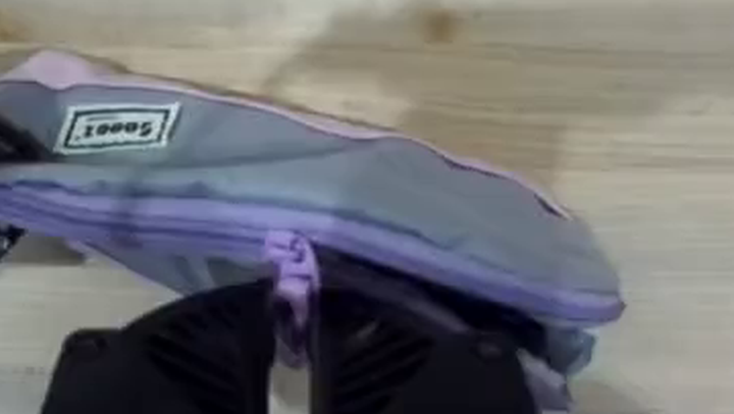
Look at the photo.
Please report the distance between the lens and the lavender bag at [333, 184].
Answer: 8.1 inches
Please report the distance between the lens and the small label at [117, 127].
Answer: 9.1 inches
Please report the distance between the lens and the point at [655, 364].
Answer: 11.7 inches
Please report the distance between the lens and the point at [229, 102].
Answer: 9.7 inches
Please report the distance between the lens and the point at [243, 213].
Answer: 7.7 inches
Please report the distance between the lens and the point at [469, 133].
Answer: 11.4 inches
